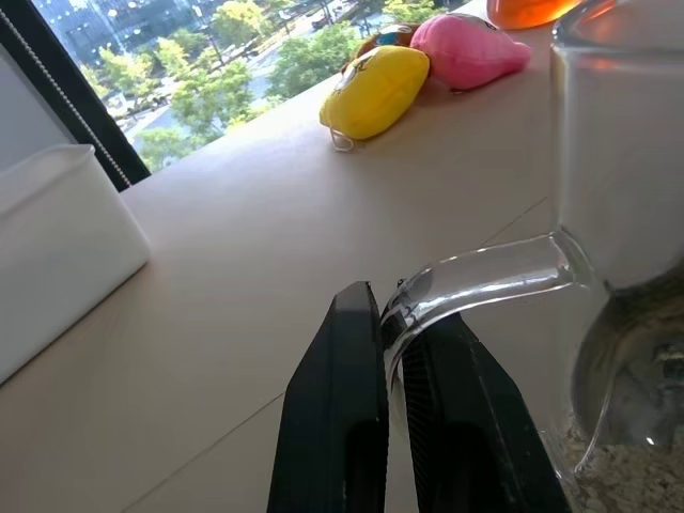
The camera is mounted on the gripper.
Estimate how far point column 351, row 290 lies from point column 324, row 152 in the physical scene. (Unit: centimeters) 29
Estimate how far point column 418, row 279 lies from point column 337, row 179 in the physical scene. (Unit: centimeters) 24
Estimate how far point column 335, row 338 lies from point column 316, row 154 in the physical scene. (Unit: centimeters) 31
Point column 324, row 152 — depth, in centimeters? 36
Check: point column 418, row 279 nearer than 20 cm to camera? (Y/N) Y.
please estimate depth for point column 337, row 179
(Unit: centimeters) 32
